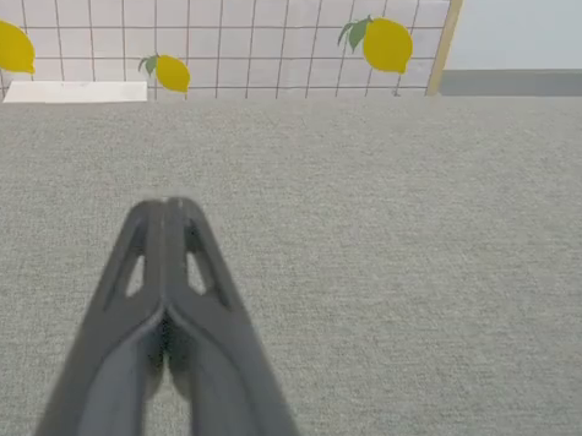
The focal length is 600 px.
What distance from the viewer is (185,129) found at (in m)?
0.40

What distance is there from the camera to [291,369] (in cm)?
24.5

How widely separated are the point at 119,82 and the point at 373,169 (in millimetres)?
658

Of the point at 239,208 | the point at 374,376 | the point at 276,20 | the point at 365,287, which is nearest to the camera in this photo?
the point at 374,376

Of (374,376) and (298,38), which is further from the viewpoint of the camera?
(298,38)

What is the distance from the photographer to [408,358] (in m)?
0.26

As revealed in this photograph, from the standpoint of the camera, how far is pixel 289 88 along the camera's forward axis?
1.00m

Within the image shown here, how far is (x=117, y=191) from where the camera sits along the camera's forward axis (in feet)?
1.05

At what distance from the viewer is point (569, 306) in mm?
297

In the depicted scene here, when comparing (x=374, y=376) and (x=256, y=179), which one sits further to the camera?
(x=256, y=179)

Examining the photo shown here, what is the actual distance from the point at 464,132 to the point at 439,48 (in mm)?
634

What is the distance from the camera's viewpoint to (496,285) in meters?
0.30

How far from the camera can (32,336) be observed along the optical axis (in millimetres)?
236

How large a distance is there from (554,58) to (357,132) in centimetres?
102.8

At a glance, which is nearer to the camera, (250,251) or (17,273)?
(17,273)

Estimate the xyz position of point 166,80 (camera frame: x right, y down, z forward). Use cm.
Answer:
(-19.8, -22.4, 94.0)

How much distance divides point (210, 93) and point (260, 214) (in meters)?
0.69

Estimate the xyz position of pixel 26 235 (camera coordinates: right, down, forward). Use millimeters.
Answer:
(-132, 10, 283)

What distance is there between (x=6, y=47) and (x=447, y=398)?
842mm

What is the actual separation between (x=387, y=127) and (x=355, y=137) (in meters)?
0.03

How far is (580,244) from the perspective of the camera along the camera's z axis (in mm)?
335

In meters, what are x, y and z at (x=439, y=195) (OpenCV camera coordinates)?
(0.079, -0.014, 0.356)

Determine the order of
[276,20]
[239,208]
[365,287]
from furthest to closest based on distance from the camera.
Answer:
[276,20], [239,208], [365,287]
